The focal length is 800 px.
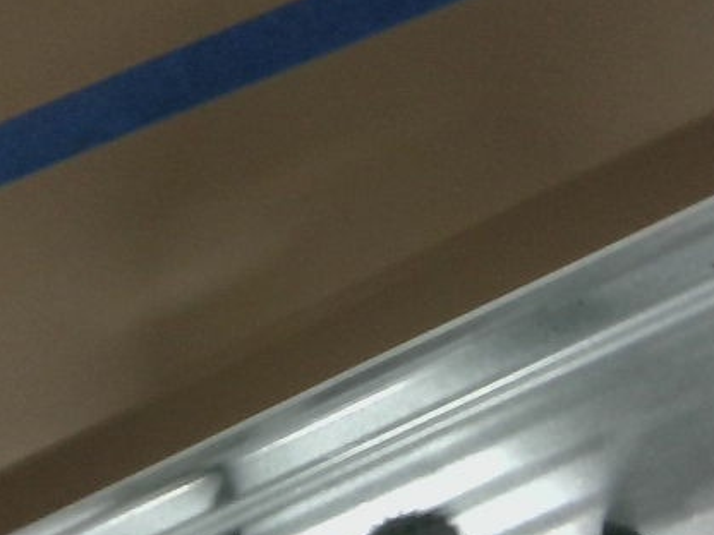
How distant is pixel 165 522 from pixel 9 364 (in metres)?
0.042

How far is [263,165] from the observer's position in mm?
141

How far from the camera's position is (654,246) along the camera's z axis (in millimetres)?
137

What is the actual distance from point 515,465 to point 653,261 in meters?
0.044

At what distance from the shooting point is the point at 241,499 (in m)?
0.148

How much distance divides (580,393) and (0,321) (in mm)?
108

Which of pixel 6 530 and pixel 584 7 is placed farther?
pixel 6 530

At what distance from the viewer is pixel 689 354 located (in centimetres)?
14.1

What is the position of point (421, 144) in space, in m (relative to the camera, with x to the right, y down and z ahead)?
(0.011, -0.021, 0.139)

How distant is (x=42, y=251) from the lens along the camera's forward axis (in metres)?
0.146

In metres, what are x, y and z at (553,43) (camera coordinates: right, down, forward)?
(0.033, -0.038, 0.136)

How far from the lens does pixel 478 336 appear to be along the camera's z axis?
141 mm

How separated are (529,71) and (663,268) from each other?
0.041 meters

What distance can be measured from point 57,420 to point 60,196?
43 mm

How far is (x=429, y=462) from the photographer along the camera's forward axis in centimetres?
14.6

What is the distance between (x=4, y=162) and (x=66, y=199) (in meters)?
0.013

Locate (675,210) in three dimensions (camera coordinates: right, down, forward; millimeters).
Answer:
(55, -10, 139)

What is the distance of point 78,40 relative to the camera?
14.0cm

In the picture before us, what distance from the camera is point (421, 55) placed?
13.7 centimetres
